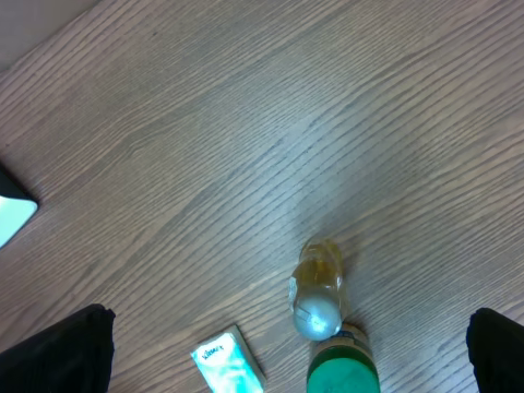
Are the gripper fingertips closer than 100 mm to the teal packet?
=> nope
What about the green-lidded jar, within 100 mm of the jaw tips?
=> nope
